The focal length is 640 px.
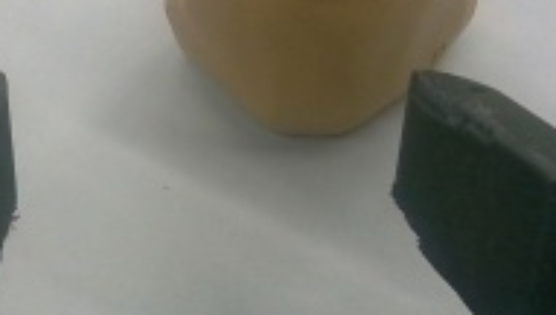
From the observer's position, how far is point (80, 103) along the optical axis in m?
0.18

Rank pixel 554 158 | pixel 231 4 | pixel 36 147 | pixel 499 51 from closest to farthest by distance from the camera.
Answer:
pixel 554 158
pixel 231 4
pixel 36 147
pixel 499 51

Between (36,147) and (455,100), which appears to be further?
(36,147)

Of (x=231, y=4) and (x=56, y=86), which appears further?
(x=56, y=86)

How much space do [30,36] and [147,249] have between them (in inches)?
3.43

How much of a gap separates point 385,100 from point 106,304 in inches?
3.43

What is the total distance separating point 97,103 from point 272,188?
0.191ft

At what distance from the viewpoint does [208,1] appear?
0.474 ft

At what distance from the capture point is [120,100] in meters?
0.18

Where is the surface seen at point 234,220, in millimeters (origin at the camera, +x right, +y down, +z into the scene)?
(-12, 16, 166)

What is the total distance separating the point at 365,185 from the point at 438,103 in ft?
0.26

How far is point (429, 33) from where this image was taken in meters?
0.16

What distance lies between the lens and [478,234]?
8.9 cm

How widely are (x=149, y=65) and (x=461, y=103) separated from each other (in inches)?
4.70

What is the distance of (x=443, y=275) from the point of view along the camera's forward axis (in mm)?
98

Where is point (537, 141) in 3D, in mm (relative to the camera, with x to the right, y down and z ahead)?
(31, -2, 83)

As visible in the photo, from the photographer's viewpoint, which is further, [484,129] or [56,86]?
[56,86]

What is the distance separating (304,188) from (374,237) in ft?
0.07

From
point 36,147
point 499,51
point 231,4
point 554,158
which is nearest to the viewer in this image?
point 554,158

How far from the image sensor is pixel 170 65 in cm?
19.2

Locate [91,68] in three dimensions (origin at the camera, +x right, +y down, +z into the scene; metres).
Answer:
(-0.058, -0.028, 0.190)

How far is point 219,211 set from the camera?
0.17 m

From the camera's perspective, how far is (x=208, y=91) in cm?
18.7
